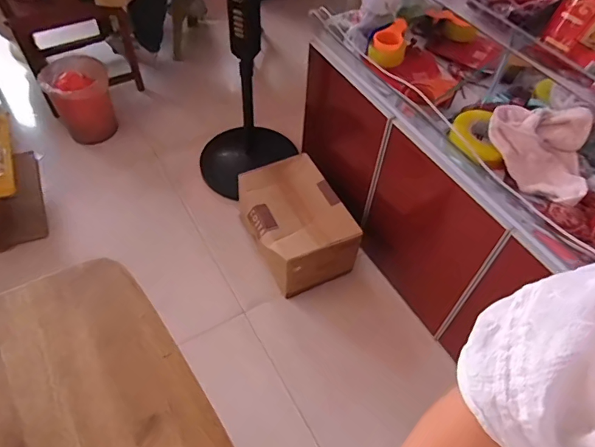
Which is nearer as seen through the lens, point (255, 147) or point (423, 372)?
point (423, 372)

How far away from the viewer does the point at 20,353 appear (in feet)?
1.904

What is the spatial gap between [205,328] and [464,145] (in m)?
0.913

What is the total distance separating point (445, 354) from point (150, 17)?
1821mm

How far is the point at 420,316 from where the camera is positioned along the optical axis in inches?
58.67

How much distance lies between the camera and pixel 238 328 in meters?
1.410

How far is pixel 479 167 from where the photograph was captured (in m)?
1.020

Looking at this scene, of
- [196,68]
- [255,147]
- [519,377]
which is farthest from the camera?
[196,68]

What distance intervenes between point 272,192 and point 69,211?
0.812 m

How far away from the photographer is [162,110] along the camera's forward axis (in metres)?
1.971

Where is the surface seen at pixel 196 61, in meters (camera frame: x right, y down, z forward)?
(-0.482, -0.771, 2.160)

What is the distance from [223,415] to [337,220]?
2.123 feet

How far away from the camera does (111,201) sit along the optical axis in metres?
1.710

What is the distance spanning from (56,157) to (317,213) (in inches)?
47.37

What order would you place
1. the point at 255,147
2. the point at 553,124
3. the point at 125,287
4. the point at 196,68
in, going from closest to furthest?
the point at 125,287 < the point at 553,124 < the point at 255,147 < the point at 196,68

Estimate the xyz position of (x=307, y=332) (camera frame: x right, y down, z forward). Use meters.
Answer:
(0.030, 0.329, 1.367)

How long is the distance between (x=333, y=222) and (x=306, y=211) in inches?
3.64

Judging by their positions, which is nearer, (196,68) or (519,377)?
(519,377)

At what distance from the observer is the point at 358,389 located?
1264mm

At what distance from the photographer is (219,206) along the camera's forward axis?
5.446ft

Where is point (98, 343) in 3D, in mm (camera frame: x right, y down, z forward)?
(-262, 157, 598)

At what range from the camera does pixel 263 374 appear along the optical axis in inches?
51.25
